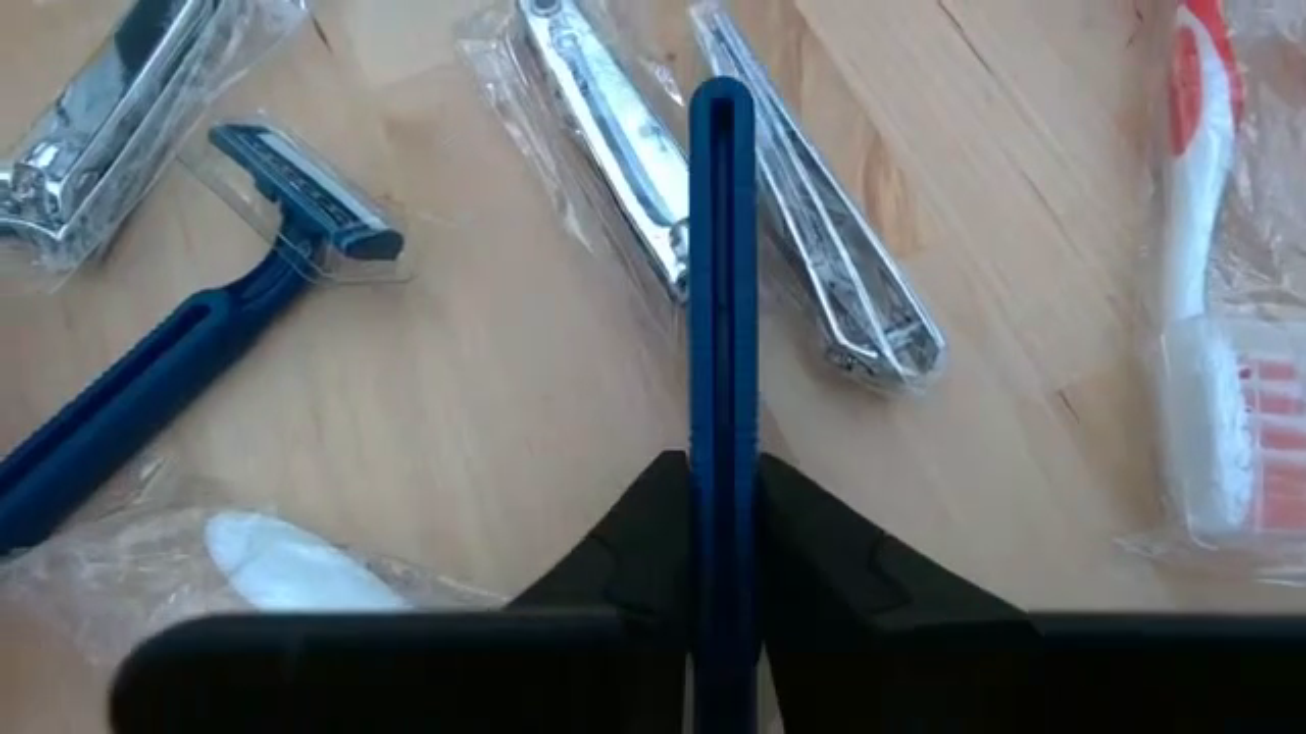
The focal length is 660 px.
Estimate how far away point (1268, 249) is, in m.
0.122
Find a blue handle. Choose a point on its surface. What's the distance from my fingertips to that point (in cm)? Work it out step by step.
Where the fingertips would meet: pixel (719, 488), depth ≈ 11.0 cm
Blue handle: pixel (107, 425), depth ≈ 10.8 cm
Ahead = object depth − fingertip depth = 10.8 − 11.0 = -0.2 cm
Right of the fingertips ≈ -10.1 cm
Down from the fingertips ≈ -1.0 cm
Straight-line distance = √(ahead² + right² + down²) = √((-0.2)² + (-10.1)² + (-1.0)²) = 10.2 cm
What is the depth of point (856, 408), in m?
0.113
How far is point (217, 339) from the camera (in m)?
0.113
